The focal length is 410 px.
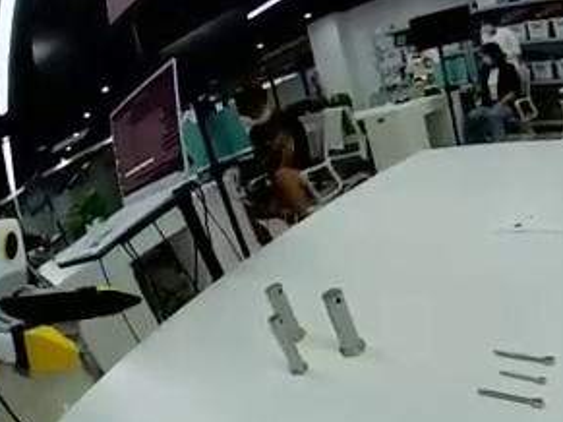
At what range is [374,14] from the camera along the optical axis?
587.8 cm

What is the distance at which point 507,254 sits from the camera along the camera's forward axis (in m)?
0.433

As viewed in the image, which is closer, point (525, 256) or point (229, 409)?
point (229, 409)

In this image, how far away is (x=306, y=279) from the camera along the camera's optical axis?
0.586 m

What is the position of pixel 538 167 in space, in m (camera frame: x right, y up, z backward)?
(0.506, 0.109, -0.715)

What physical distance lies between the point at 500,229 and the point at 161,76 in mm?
708

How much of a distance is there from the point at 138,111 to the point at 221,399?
0.718 m

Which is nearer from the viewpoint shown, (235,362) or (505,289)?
(505,289)

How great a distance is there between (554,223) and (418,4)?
593.4cm

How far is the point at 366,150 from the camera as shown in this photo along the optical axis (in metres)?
3.770

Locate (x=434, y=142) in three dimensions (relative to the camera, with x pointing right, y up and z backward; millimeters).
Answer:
(1438, 705, -3790)

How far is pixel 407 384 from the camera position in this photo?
0.986ft

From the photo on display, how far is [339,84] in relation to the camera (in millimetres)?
6316

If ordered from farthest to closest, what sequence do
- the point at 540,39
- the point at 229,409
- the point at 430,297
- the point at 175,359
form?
the point at 540,39, the point at 175,359, the point at 430,297, the point at 229,409

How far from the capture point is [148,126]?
874 millimetres

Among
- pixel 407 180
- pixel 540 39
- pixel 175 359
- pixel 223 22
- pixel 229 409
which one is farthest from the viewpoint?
pixel 540 39

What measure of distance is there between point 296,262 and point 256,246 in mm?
1800

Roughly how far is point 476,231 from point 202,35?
6.064 ft

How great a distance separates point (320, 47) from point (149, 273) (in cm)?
521.3

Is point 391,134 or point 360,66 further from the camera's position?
point 360,66

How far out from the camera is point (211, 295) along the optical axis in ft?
2.241

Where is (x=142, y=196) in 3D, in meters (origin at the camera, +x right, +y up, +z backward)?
(-0.335, 0.047, -0.940)

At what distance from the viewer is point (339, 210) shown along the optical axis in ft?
2.860
